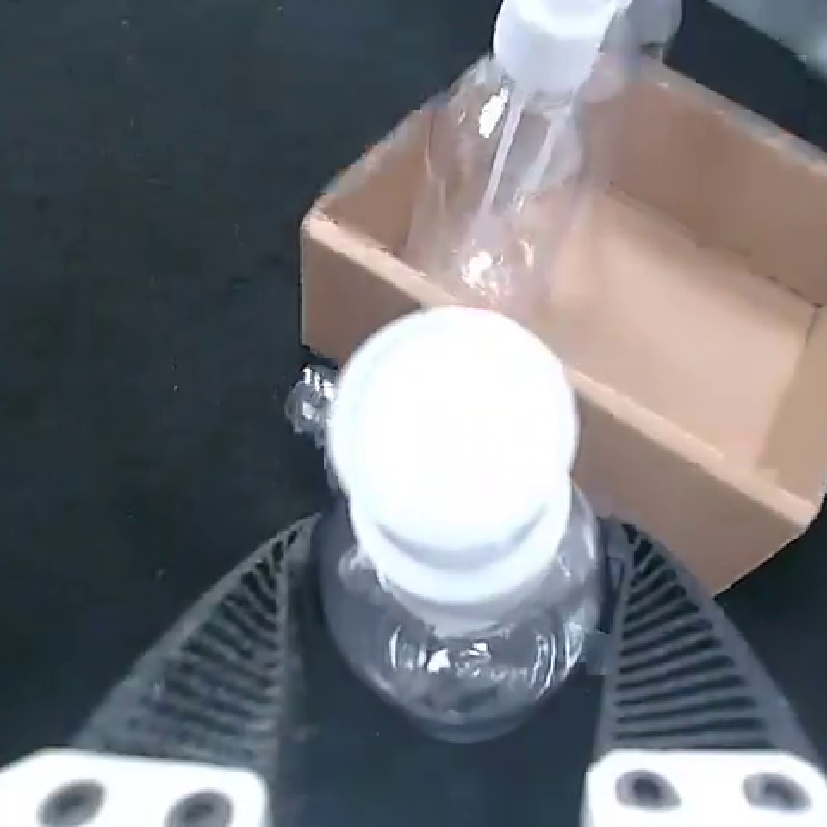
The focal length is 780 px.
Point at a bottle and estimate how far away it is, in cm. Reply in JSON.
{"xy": [424, 543], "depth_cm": 8.0}
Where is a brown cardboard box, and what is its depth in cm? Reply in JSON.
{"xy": [726, 276], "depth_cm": 29.8}
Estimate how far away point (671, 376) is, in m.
0.27
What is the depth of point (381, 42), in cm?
33.4
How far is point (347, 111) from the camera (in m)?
0.31
